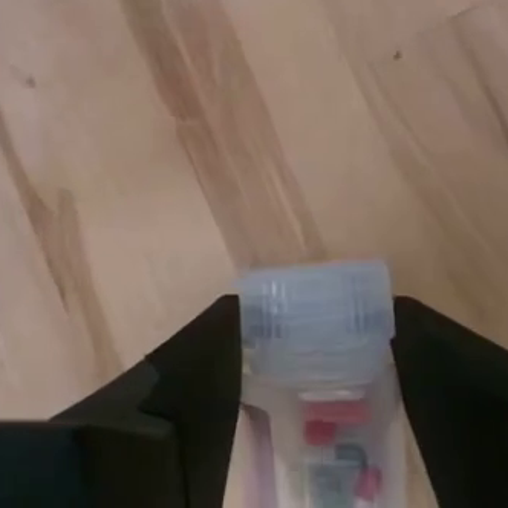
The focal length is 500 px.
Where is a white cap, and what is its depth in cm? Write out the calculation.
Location: (315, 308)
Edges: (312, 267), (323, 385)
Apparent size = sqrt((323 - 312)^2 + (385 - 267)^2) = 119 px
Physical size ≈ 2.6 cm
Distance = focal length * physical size / apparent size = 500 * 2.6 / 119 = 10.9 cm
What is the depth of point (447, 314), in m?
0.11
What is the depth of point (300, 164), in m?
0.12
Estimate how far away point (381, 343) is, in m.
0.11
